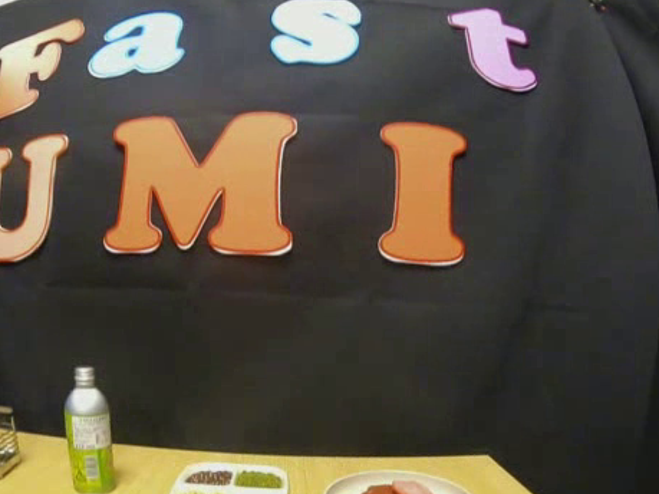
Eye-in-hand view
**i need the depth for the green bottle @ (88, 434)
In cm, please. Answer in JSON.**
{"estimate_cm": 51.5}

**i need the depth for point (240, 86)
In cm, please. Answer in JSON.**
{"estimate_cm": 90.4}

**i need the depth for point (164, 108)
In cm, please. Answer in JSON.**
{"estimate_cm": 90.3}

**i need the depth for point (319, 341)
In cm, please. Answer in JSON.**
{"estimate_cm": 83.4}

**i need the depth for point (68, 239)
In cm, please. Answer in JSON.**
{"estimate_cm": 87.4}

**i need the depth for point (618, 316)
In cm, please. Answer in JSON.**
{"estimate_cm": 80.1}

